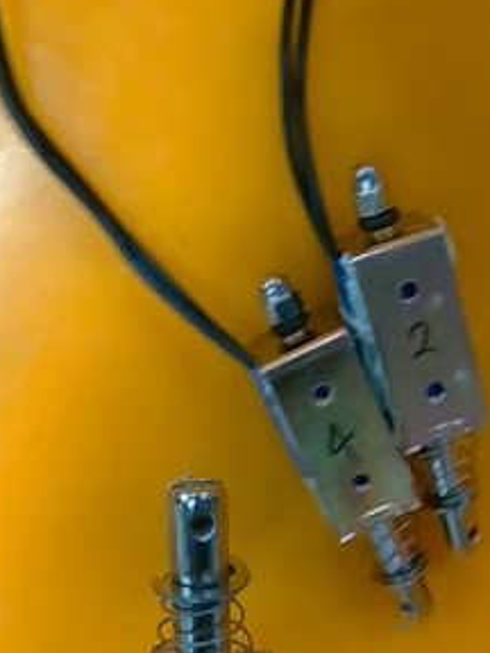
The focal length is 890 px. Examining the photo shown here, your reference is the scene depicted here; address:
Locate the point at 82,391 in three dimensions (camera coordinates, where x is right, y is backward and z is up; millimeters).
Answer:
(-25, -135, -10)

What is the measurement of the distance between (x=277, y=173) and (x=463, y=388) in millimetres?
41

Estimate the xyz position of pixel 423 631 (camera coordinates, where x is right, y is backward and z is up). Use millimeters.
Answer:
(31, -148, -52)

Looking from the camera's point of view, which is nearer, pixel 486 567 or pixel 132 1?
pixel 132 1

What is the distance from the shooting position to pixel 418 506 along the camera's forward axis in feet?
0.473

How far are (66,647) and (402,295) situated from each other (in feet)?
0.258

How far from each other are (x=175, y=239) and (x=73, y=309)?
1.8 cm

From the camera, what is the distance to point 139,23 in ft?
0.418

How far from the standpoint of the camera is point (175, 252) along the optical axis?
5.23 inches

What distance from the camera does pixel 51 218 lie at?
0.427ft

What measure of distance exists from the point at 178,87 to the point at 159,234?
0.020 metres

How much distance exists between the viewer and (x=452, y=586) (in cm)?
14.7

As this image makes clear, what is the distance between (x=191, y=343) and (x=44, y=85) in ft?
0.136

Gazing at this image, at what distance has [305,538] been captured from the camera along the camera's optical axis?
143 mm

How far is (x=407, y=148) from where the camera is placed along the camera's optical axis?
0.441 feet

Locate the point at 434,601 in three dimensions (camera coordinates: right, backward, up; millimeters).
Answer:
(32, -147, -47)

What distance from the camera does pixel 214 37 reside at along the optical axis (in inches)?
5.07

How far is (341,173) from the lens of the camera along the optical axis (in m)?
0.134
